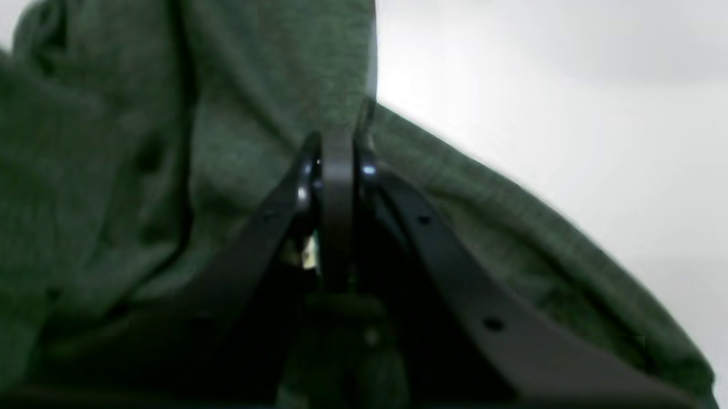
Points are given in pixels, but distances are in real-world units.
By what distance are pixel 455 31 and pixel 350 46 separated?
0.042 m

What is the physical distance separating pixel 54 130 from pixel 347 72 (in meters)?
0.125

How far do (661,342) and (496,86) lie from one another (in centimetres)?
10.0

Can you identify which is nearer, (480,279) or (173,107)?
(480,279)

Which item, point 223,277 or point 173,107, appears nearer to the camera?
point 223,277

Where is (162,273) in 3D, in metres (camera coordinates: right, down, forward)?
(-0.081, 0.028, 0.145)

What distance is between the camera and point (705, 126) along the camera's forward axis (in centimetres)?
13.8

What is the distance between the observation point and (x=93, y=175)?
14.5cm

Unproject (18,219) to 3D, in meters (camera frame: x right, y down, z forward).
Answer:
(-0.151, 0.007, 0.152)

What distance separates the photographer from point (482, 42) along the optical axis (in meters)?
0.140

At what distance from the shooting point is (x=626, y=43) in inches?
5.36

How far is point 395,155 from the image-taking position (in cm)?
13.0

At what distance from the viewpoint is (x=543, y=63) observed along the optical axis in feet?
0.456

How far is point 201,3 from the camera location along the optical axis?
0.131 meters

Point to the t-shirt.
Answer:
(263, 50)

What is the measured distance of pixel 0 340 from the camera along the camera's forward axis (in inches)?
6.17

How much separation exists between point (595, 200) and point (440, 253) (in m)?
0.101
